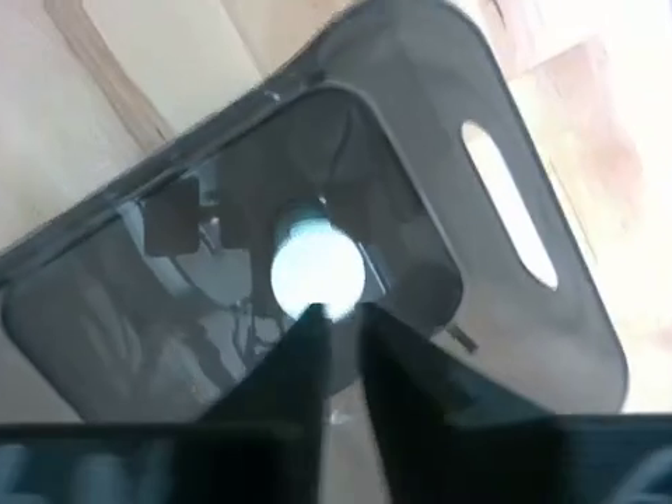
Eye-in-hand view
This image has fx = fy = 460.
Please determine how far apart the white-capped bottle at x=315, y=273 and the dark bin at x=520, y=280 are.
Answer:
12.5 centimeters.
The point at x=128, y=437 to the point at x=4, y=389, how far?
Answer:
20.2 centimeters.
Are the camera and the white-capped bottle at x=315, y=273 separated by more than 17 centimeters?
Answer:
No.
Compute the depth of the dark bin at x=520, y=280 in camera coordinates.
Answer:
21.3 centimeters.
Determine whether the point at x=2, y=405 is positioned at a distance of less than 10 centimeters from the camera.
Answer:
No.
